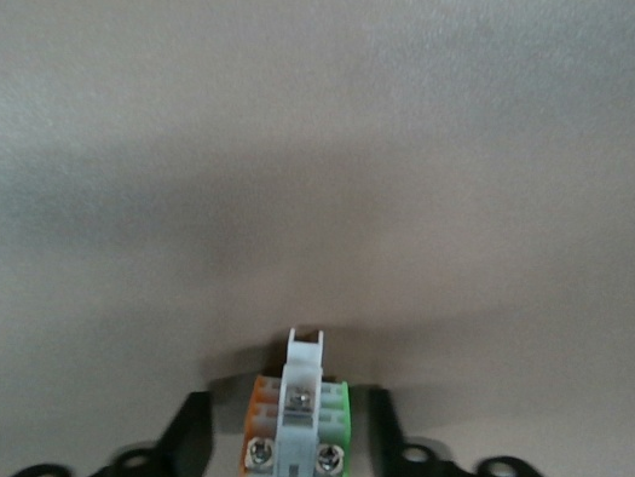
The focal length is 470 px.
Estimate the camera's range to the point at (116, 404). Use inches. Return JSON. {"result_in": 6.2}
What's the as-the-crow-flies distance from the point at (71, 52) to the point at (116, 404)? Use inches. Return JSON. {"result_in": 4.4}
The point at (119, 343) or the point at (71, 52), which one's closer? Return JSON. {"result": "point at (71, 52)"}
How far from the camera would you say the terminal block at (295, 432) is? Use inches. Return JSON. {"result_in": 4.8}
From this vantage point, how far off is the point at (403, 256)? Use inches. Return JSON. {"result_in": 5.6}
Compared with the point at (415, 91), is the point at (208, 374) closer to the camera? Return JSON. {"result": false}
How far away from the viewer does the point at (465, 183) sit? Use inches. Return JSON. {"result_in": 5.3}
